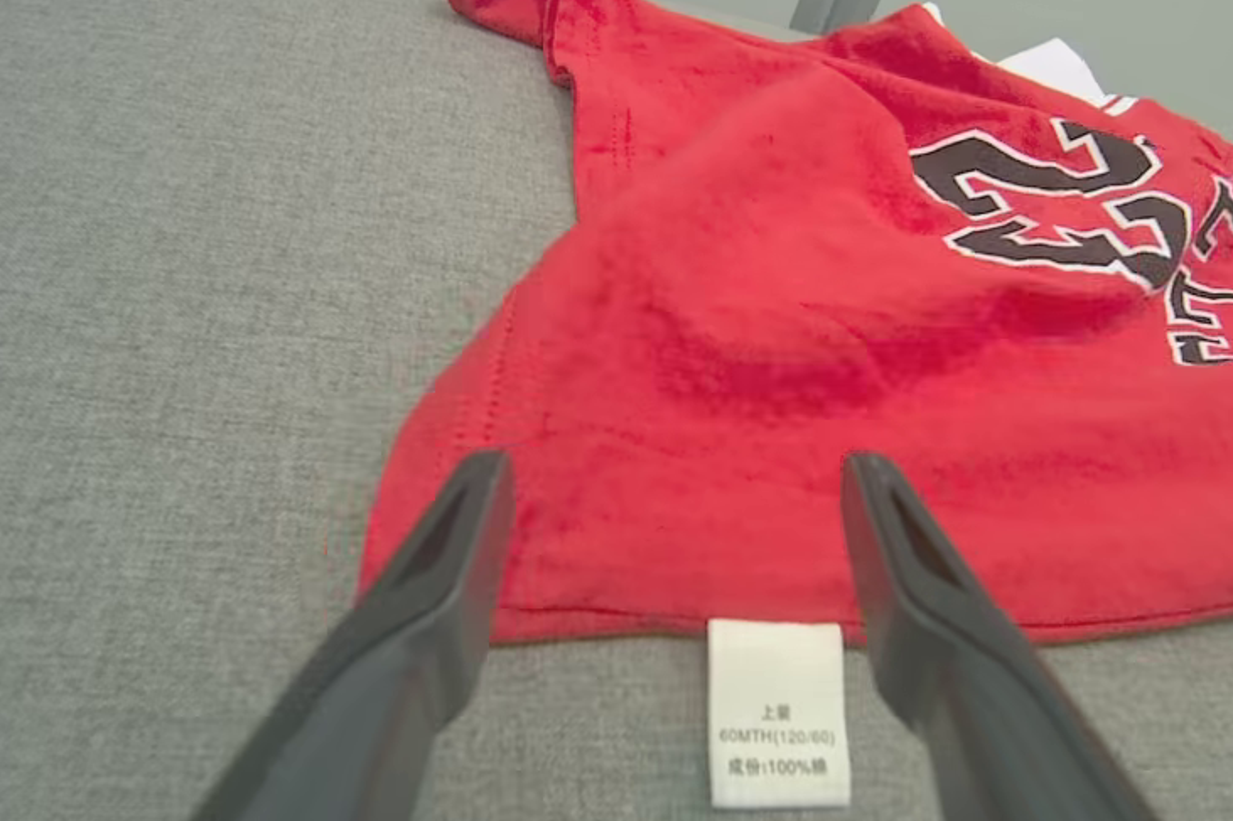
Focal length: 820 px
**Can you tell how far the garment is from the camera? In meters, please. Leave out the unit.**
0.204

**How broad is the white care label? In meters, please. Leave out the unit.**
0.026

